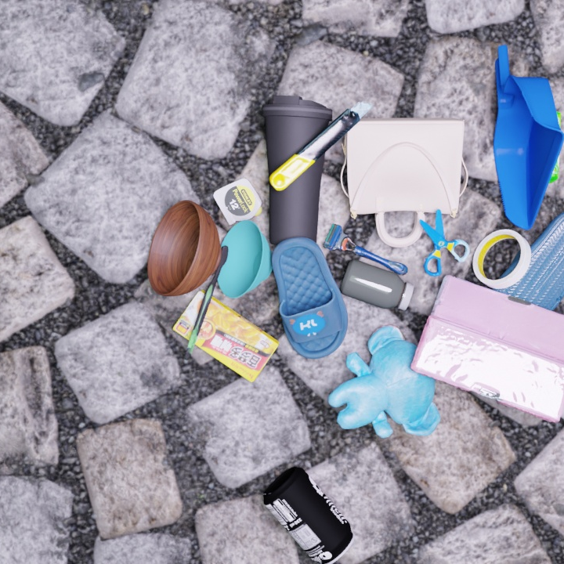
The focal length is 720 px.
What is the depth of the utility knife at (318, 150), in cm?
103.6
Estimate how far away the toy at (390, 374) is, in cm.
111.8
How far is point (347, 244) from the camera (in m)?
1.136
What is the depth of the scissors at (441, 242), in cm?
112.0
